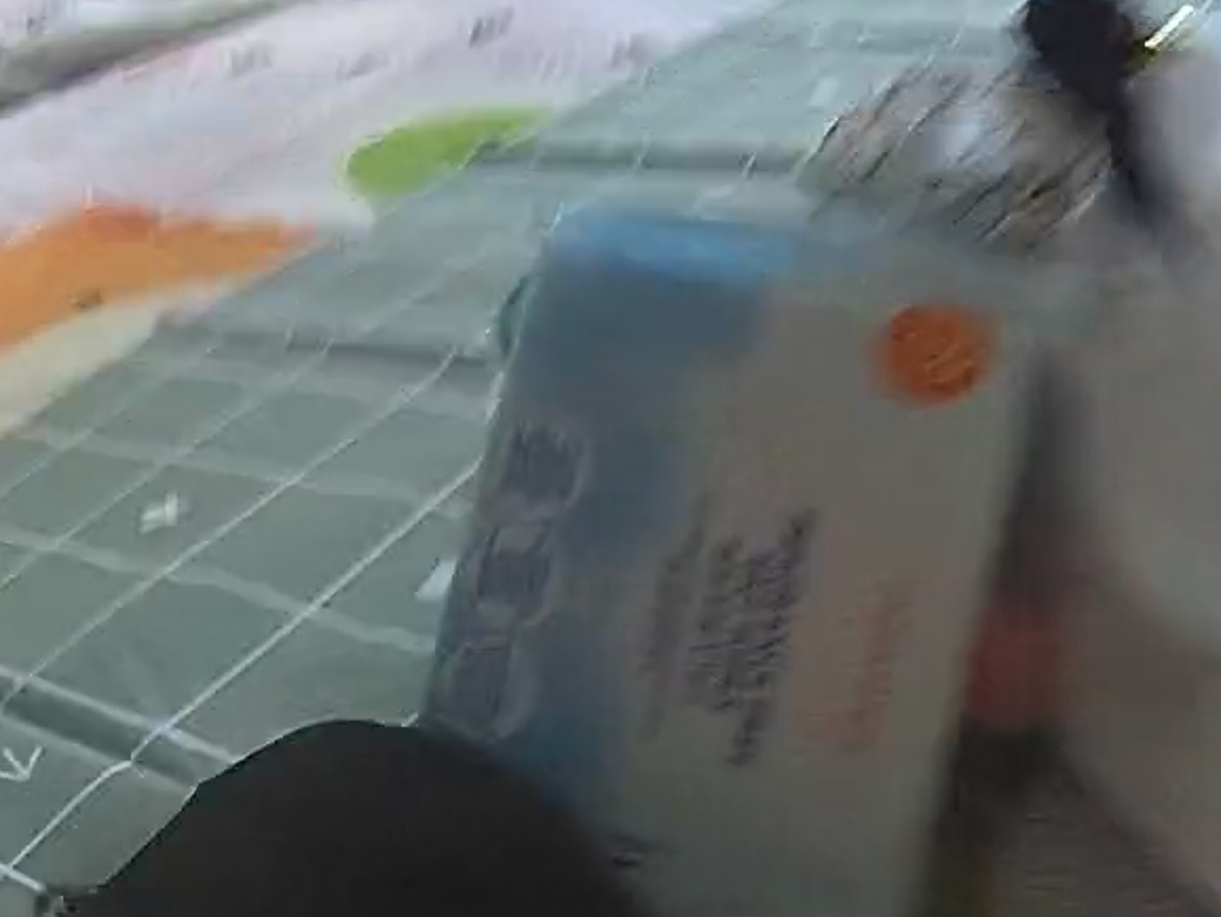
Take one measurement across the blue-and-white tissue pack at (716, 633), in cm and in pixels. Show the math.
True span ≈ 8.3 cm
Opposite edges: (455, 575), (964, 688)
Apparent span = √((964 - 455)² + (688 - 575)²) = 521 px
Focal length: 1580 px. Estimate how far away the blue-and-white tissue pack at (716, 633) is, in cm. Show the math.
Distance = focal length · true span / apparent span = 1580 · 8.3 / 521 = 25.2 cm
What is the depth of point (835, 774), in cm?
23.6
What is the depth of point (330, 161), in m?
0.659
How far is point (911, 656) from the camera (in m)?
0.234
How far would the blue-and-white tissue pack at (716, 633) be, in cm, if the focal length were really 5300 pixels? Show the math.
Distance = focal length · true span / apparent span = 5300 · 8.3 / 521 = 84.4 cm
